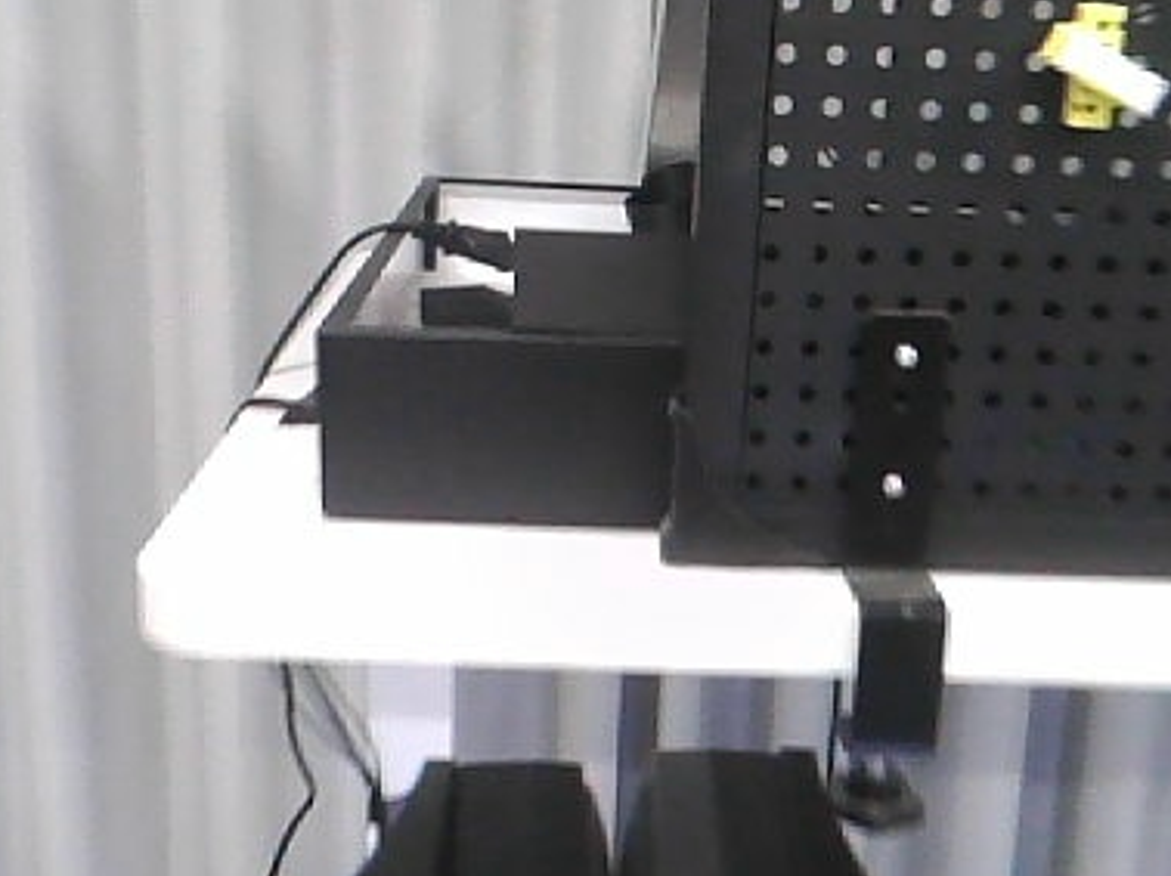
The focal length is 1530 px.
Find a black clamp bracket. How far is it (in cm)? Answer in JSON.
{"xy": [903, 345], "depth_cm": 50.6}
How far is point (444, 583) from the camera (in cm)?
51.7
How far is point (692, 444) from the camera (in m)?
0.518
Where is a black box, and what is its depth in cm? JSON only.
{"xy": [515, 413], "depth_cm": 54.6}
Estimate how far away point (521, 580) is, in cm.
52.1
